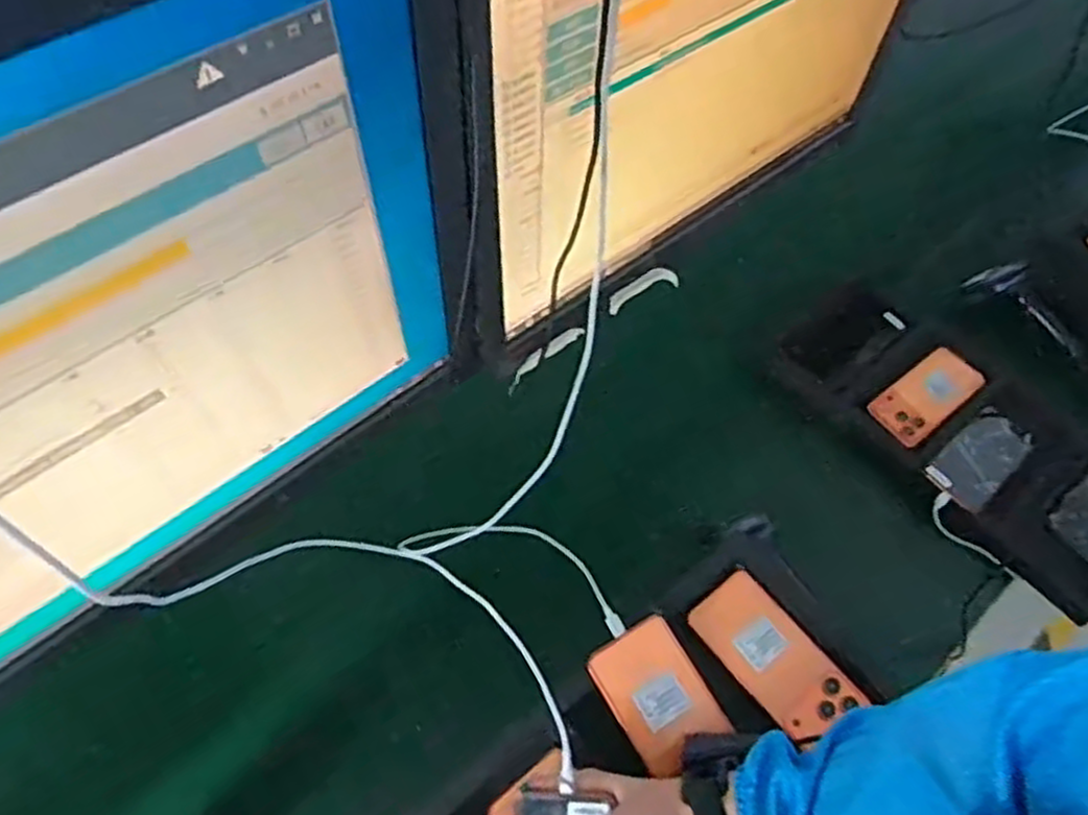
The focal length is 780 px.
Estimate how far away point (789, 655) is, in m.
0.684
